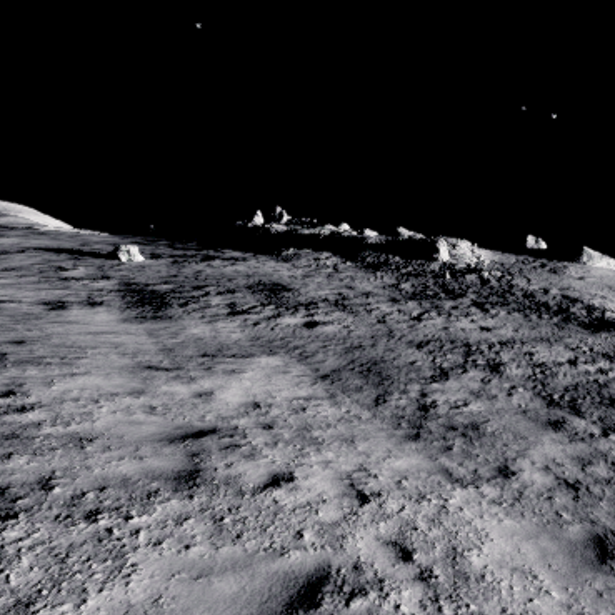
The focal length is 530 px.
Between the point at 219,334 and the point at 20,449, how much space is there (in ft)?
34.8

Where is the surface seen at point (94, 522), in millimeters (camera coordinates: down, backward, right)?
(2099, -5155, -2040)

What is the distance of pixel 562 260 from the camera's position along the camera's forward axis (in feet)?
193

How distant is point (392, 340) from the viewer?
18.6 m

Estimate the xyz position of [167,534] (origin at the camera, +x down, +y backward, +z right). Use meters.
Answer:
(2.22, -5.11, -1.34)

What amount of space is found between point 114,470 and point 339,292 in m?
23.5

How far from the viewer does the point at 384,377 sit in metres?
14.2

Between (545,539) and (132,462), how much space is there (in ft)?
17.5

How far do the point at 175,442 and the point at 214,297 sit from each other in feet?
55.3

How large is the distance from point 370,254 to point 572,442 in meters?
37.9

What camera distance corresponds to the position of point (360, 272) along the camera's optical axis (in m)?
40.6

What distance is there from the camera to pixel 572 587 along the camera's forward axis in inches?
206

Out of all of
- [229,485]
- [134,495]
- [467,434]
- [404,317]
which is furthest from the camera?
[404,317]

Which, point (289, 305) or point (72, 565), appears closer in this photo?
point (72, 565)

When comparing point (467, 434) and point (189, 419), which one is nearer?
point (189, 419)

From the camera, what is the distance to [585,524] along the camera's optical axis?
6.90m

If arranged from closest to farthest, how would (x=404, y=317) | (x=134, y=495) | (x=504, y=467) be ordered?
(x=134, y=495) < (x=504, y=467) < (x=404, y=317)

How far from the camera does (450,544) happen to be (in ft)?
18.9

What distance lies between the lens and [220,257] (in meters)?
43.1

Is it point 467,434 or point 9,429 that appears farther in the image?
point 467,434

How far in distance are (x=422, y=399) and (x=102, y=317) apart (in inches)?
422

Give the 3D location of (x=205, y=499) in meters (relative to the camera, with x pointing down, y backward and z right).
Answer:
(2.18, -5.93, -1.13)

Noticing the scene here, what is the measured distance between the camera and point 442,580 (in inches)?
195
